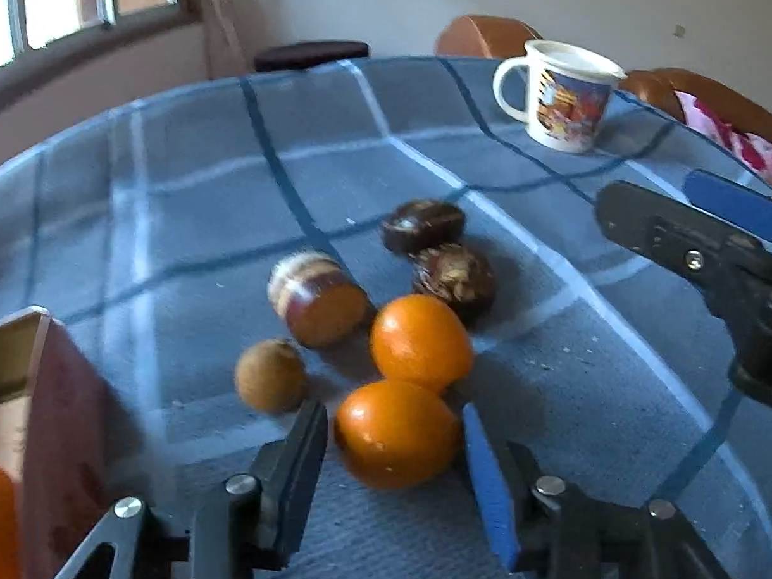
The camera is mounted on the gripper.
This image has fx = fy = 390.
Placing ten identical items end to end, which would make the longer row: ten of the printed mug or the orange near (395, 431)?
the printed mug
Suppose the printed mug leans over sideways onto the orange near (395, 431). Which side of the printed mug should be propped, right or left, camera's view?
left
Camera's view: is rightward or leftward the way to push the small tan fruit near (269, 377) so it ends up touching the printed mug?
rightward
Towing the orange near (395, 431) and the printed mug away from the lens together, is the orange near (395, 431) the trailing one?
yes
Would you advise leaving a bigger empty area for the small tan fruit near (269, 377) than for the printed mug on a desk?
no
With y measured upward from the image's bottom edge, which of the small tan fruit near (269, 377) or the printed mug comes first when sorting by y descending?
the printed mug
